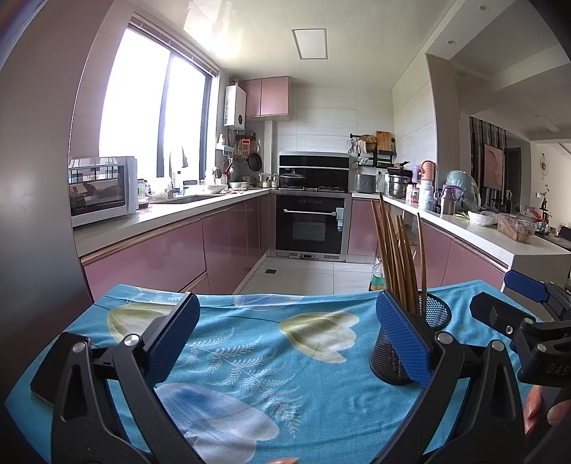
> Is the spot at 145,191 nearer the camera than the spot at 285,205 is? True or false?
True
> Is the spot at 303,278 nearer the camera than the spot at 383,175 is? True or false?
True
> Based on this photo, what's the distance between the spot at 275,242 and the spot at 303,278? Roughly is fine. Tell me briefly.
Going straight from the spot at 275,242 to the spot at 303,278 covers 64cm.
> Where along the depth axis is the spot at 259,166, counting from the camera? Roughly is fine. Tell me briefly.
From the viewpoint of this photo, the spot at 259,166 is 290cm away.
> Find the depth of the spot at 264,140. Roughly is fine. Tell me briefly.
From the viewpoint of this photo, the spot at 264,140 is 281cm away.
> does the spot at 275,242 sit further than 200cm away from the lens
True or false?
True
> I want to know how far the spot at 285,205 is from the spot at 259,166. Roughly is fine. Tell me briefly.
The Euclidean distance from the spot at 285,205 to the spot at 259,166 measures 83cm.
